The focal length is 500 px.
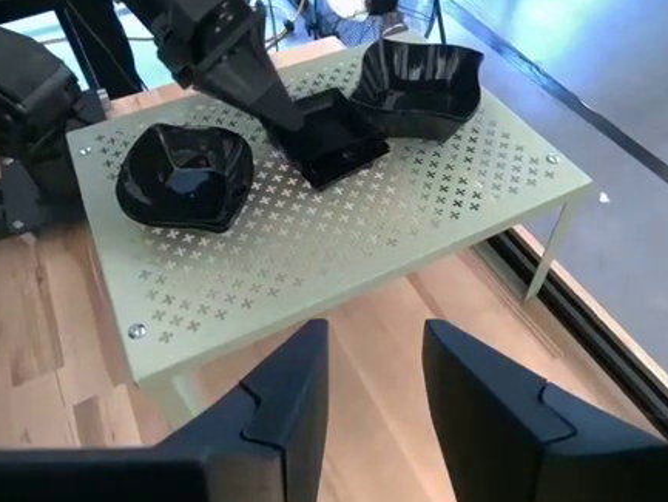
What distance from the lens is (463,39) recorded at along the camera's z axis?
238.7 centimetres

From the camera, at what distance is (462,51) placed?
1.230ft

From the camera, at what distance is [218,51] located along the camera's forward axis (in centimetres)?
29.0

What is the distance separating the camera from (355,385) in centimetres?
41.4

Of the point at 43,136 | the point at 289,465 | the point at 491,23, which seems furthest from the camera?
the point at 491,23

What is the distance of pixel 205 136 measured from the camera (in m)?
0.34

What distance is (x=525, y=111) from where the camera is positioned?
79.44 inches

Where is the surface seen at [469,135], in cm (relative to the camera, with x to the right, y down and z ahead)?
(10.2, -8.7, 37.3)

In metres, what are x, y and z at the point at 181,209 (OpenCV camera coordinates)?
(-0.093, -0.026, 0.306)

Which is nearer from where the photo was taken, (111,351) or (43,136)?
(111,351)

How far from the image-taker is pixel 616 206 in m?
1.68

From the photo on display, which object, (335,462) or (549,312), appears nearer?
(335,462)

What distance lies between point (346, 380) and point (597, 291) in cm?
130.9

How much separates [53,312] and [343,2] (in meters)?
1.91

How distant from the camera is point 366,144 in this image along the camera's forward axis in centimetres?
34.8

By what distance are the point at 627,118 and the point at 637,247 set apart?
2.276ft

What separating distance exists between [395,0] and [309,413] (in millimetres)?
2167
